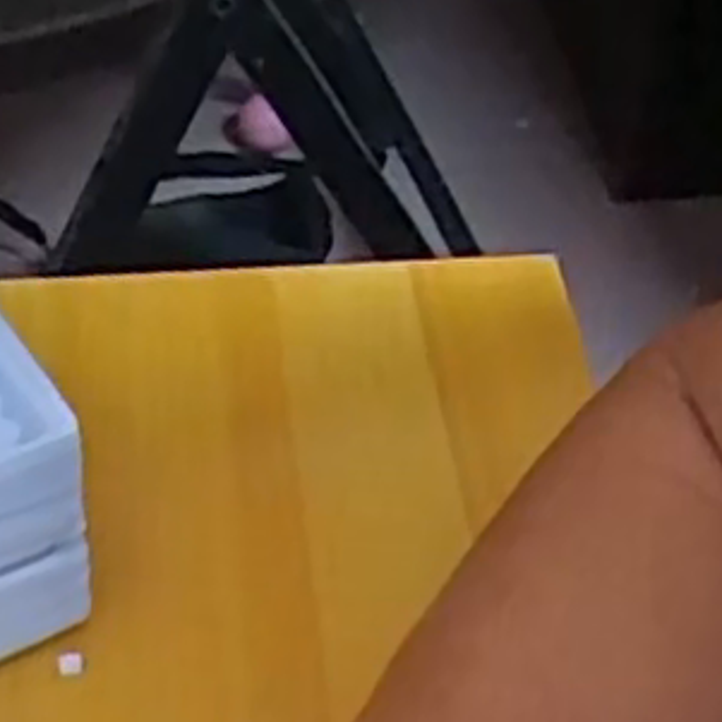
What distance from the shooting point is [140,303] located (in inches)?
19.62

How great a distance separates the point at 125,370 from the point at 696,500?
7.59 inches

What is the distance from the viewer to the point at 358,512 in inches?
17.93

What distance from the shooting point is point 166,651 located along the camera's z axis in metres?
0.411

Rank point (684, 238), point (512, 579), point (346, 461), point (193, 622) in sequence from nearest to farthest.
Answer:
point (512, 579)
point (193, 622)
point (346, 461)
point (684, 238)

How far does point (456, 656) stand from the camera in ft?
1.100

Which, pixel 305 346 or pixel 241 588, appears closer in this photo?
pixel 241 588

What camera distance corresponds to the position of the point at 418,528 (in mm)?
459

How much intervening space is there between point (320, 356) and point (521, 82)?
87.7cm

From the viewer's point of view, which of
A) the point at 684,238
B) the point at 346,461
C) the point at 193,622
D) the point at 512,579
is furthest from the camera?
the point at 684,238

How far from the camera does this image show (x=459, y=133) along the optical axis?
1.427 m

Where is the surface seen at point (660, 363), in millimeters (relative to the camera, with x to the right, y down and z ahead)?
(73, 1, 382)

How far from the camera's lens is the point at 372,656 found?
0.420m

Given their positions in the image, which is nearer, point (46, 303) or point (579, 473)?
point (579, 473)

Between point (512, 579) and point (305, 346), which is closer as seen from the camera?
point (512, 579)

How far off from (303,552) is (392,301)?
0.113 meters

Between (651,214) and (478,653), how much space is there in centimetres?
105.1

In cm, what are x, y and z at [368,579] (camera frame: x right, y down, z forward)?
(0.2, 6.3, 44.0)

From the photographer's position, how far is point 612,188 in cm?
131.9

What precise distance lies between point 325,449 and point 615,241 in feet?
3.042

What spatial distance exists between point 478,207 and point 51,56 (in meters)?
0.410

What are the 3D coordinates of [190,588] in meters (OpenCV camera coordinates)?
(-0.048, 0.064, 0.426)

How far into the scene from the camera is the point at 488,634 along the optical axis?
1.099 feet
